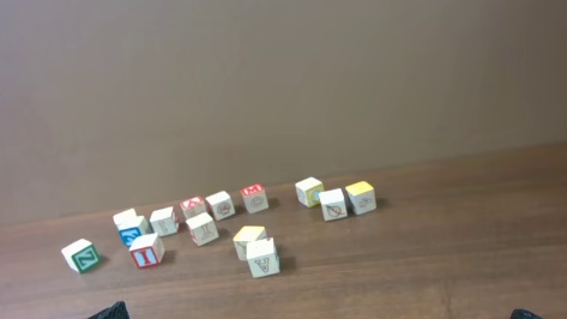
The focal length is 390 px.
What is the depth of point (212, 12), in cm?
54.2
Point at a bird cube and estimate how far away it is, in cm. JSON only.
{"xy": [79, 252], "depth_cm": 50.9}
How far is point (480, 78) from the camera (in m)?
0.561
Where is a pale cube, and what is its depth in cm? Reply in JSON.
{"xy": [251, 234], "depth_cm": 46.1}
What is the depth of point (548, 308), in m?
0.319
